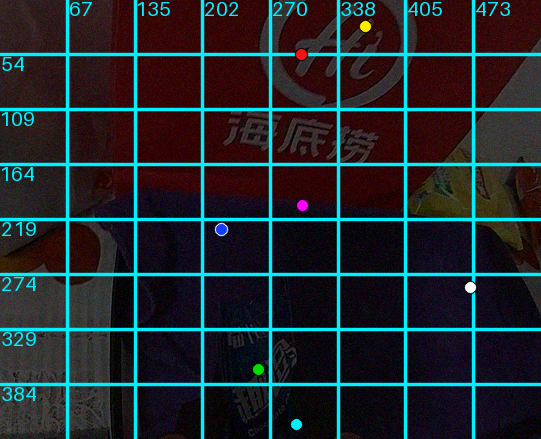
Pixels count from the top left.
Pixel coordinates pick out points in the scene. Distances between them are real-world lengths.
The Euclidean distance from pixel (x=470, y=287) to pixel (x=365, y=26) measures 0.243 m.
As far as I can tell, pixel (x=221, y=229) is 0.252 m from the camera.
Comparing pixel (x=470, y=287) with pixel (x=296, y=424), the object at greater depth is pixel (x=470, y=287).
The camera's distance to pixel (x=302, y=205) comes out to 0.263 m.
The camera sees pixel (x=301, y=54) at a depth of 0.181 m.
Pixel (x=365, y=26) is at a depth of 0.169 m.
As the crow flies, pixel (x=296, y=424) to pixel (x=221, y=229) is 0.181 m.
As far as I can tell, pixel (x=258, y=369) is 0.090 m from the camera.
